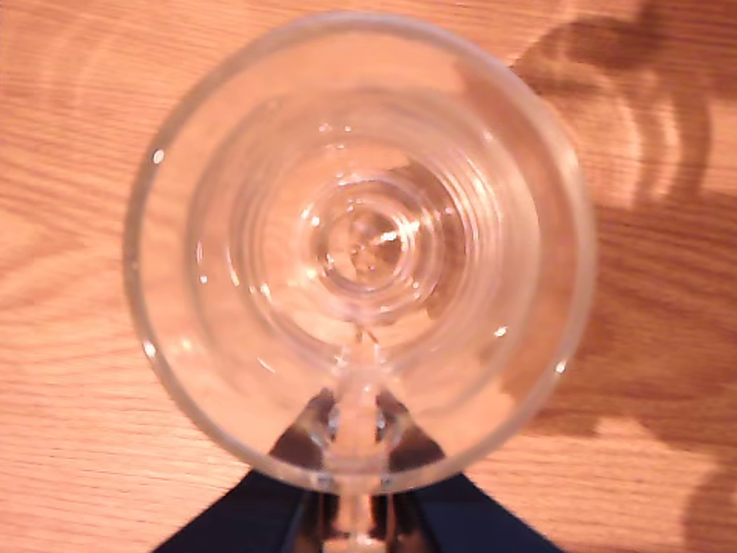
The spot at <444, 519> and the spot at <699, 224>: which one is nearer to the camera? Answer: spot at <444, 519>
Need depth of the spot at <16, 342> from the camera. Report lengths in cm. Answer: 23.7
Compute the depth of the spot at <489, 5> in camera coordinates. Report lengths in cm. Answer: 21.1
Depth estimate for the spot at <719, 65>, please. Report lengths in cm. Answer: 20.0
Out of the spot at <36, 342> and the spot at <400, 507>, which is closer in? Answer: spot at <400, 507>
